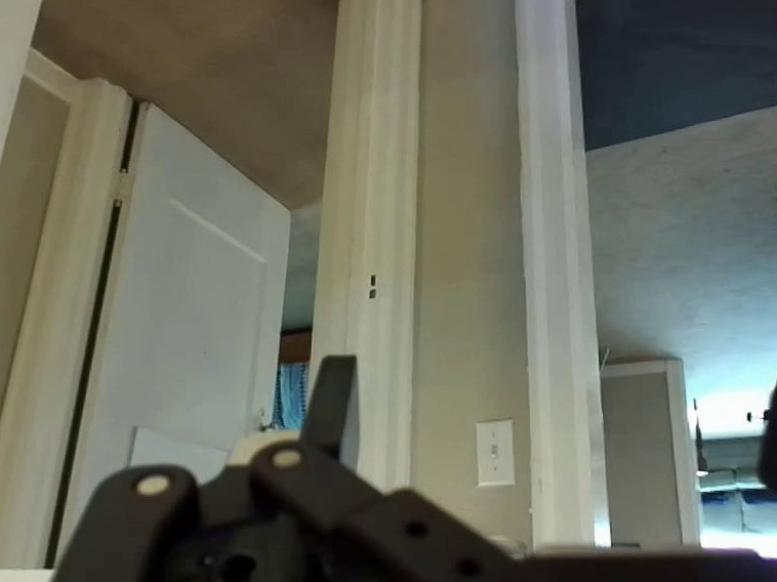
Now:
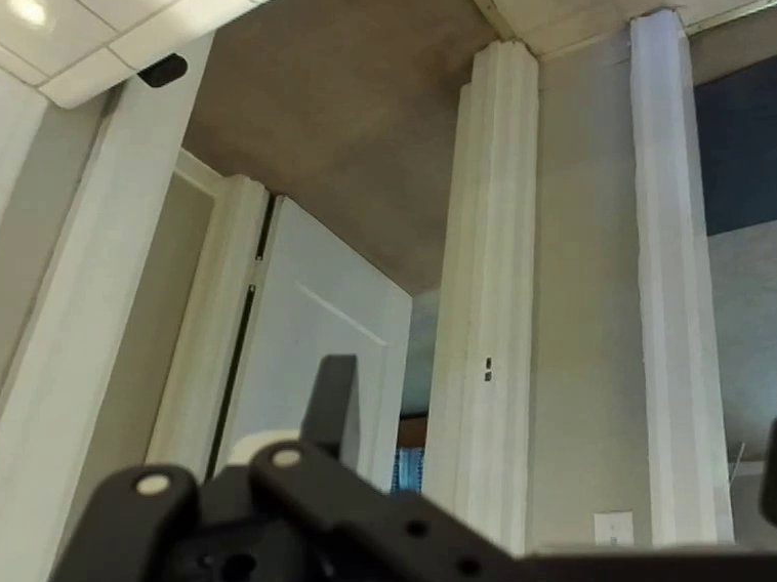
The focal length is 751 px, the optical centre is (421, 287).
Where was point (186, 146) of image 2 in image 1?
[35, 45]
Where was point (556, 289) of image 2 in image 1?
[439, 205]
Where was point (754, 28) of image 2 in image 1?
out of view
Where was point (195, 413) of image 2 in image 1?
[61, 336]
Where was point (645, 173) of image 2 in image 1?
[528, 89]
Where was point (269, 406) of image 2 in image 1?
[141, 328]
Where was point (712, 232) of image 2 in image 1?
[589, 148]
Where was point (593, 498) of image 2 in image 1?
[474, 408]
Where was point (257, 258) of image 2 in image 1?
[122, 171]
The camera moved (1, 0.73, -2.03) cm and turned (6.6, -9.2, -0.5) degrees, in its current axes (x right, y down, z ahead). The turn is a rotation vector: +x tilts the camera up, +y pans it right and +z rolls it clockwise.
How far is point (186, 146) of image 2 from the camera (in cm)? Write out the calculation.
Match in image 1: (35, 45)
Lens distortion: small
Without the rotation = (35, 45) rotated by (-6.6, 9.2, 0.5) degrees = (187, 147)
Shift in x = 187 − 186 = 1 px, too small to triangulate
Depth ≈ 241.2 cm
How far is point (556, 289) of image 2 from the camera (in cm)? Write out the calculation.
Match in image 1: (439, 205)
Lens distortion: small
Without the rotation = (439, 205) rotated by (-6.6, 9.2, 0.5) degrees = (561, 292)
Shift in x = 561 − 556 = 5 px, too small to triangulate
Depth ≈ 156.3 cm
